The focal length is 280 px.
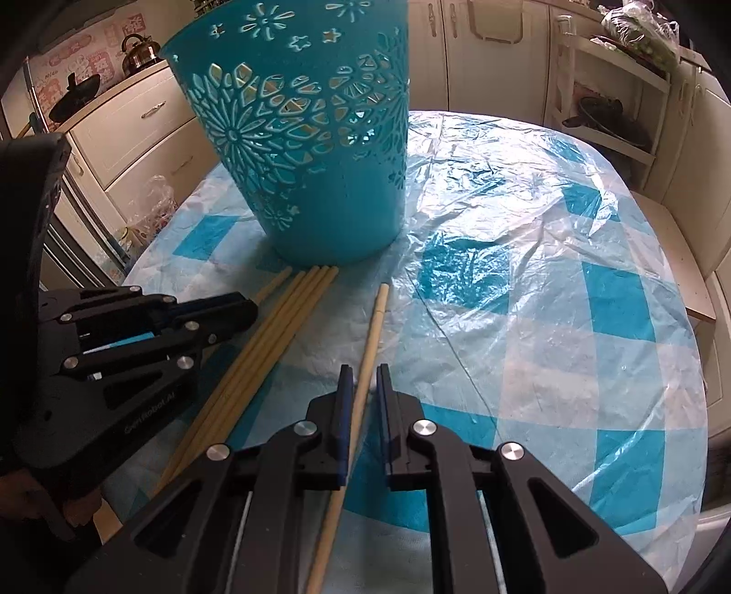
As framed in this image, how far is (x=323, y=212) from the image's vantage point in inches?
5.45

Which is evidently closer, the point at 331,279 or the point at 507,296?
the point at 507,296

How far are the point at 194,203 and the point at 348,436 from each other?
0.983 feet

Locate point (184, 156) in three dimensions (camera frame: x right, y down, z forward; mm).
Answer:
(-852, -702, 980)

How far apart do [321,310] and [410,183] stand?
136 mm

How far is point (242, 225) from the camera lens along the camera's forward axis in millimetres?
221

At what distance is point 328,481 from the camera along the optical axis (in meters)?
0.07

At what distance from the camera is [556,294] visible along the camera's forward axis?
0.14 metres

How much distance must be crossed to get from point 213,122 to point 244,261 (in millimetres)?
114

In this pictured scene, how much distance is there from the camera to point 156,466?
109 millimetres

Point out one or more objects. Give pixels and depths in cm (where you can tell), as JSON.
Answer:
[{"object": "teal cut-out basket", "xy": [319, 182], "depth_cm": 12.2}, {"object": "kettle", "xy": [136, 50]}, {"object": "white shelf rack", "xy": [607, 114]}, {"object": "checked tablecloth", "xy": [548, 273], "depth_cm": 14.8}, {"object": "separate chopstick", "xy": [376, 315], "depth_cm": 14.7}]

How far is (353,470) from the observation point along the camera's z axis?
4.16 inches

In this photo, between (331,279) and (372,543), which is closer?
(372,543)

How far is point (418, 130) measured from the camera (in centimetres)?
27.9

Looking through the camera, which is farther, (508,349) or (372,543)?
(508,349)

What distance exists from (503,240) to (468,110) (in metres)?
0.99

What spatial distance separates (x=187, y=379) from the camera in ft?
0.29

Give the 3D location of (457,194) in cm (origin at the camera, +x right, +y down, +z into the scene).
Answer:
(7.3, -8.8, 20.2)
